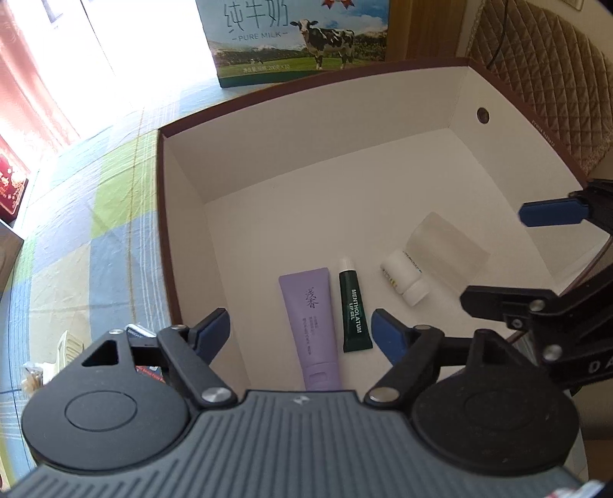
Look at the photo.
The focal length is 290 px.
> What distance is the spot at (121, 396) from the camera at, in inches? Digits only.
2.0
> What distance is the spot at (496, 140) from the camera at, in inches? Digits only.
10.2
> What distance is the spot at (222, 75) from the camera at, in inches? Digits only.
15.9
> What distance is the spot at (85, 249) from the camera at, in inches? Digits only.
12.0
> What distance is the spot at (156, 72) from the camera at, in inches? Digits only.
47.4
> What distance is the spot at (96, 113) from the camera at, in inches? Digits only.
42.6
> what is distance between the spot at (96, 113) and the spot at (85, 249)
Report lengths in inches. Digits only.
50.8
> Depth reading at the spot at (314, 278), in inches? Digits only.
10.0
